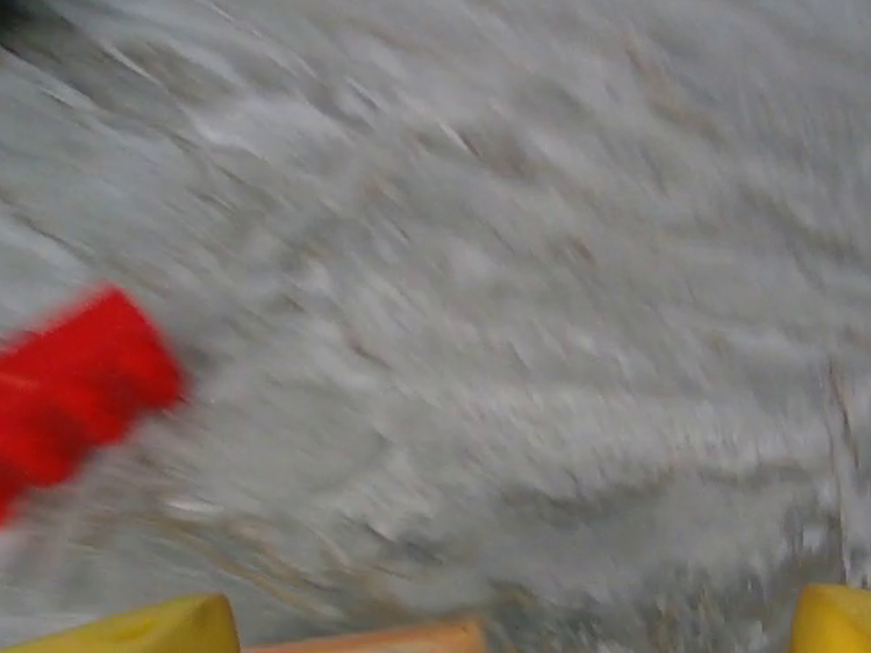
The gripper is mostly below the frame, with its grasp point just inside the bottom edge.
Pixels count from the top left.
Please say if the red block at column 22, row 417 is on the left or right of the tool. Answer: Left
How far does the hand need to go straight ahead to be even with the red block at column 22, row 417? Answer: 7.1 cm
